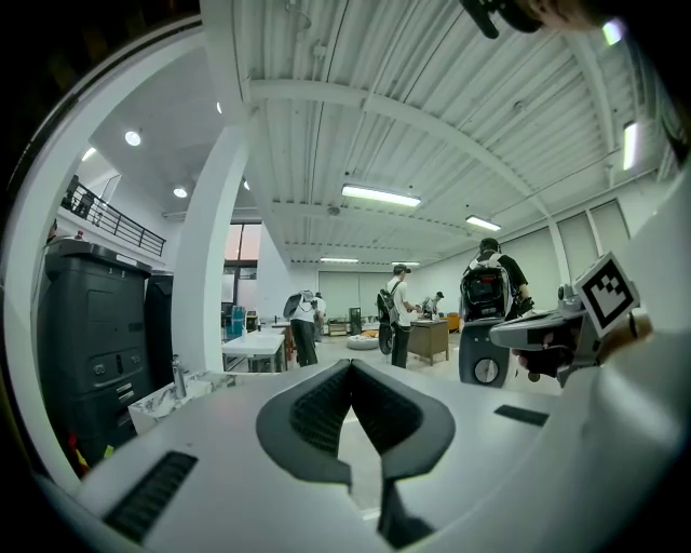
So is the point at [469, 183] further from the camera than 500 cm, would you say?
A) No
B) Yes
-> A) No
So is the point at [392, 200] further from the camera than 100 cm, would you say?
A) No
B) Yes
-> B) Yes
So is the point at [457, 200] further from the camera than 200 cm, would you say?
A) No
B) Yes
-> B) Yes
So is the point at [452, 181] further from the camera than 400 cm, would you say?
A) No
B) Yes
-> A) No
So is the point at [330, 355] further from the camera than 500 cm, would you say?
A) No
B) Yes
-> A) No
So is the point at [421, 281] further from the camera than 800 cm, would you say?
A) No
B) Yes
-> A) No
